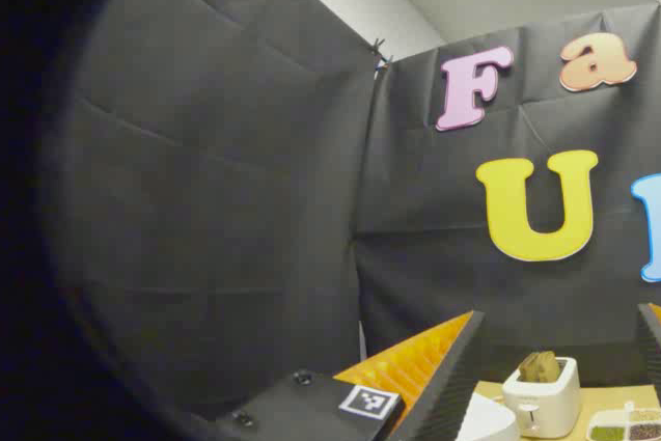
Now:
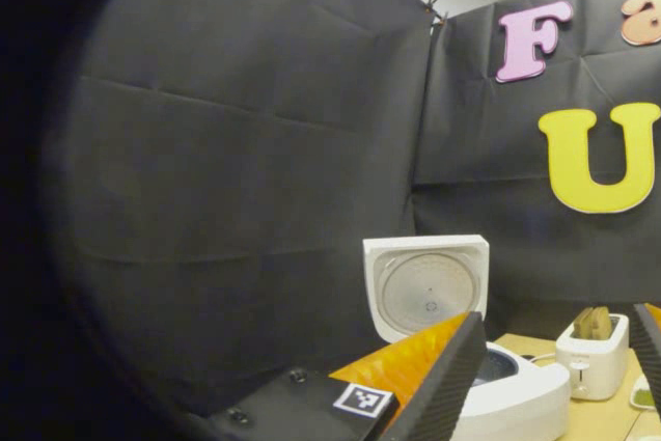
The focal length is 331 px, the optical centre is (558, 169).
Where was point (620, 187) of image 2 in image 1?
[558, 235]
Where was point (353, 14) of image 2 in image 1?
[300, 54]
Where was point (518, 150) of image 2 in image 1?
[457, 200]
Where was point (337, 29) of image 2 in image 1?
[284, 69]
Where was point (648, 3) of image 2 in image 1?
[587, 47]
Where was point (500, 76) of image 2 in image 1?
[440, 124]
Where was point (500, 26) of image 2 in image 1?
[442, 72]
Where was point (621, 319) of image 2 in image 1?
[568, 361]
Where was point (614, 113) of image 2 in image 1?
[551, 162]
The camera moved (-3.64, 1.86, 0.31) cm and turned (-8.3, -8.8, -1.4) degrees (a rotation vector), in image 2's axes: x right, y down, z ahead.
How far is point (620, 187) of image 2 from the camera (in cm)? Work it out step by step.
Same point in image 1: (558, 235)
Lens distortion: too large to triangulate
Depth ≈ 90.3 cm
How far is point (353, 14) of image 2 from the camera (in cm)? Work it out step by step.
Same point in image 1: (300, 54)
Lens distortion: too large to triangulate
Depth ≈ 90.6 cm
